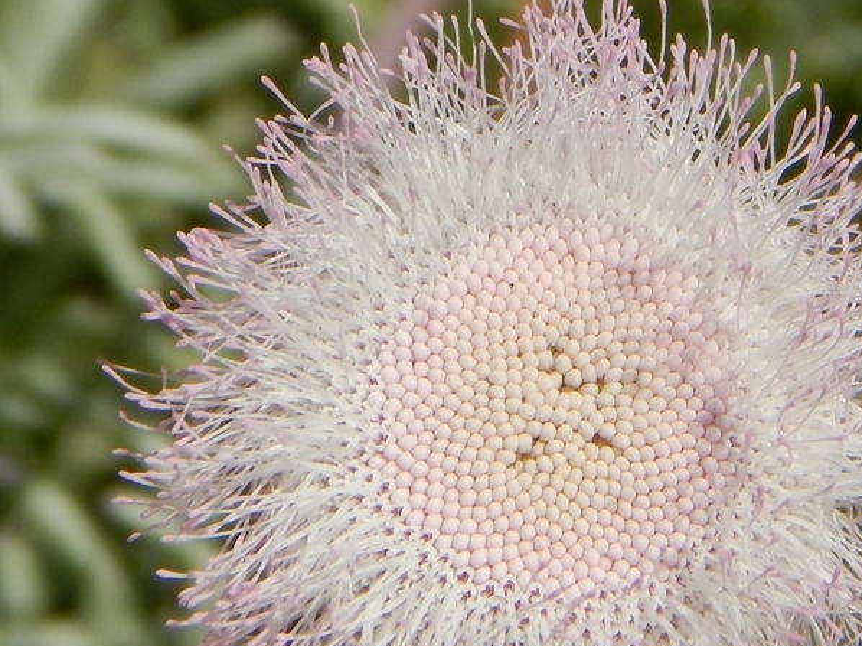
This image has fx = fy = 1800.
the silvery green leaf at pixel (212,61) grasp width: 0.4 cm
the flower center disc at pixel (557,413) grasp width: 1.7 cm
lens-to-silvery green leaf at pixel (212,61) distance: 12.1 cm
